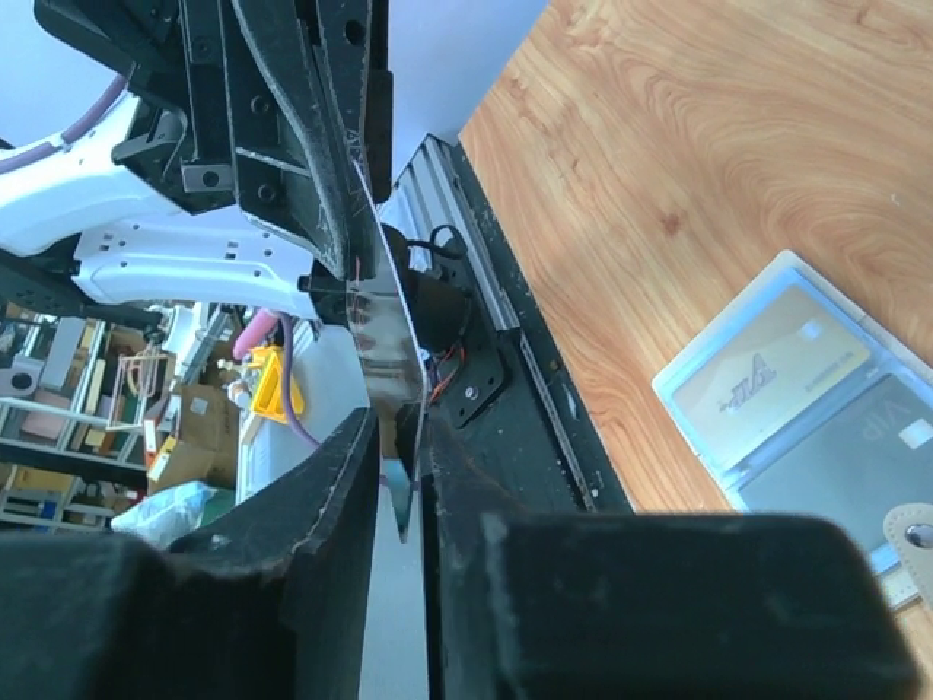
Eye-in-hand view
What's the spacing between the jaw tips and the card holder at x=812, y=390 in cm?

I'd put it at 23.2cm.

